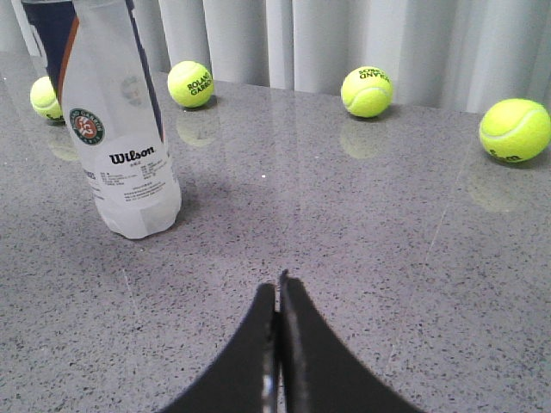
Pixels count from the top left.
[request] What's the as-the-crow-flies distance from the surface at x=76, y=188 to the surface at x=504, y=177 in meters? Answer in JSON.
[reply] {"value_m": 0.461}
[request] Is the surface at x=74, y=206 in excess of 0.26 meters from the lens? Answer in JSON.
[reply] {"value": true}
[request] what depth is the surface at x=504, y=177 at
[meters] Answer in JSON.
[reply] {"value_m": 0.446}
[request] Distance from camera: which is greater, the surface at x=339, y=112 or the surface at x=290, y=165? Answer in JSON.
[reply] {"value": "surface at x=339, y=112"}
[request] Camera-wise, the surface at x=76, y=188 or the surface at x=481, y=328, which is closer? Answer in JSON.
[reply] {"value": "surface at x=481, y=328"}
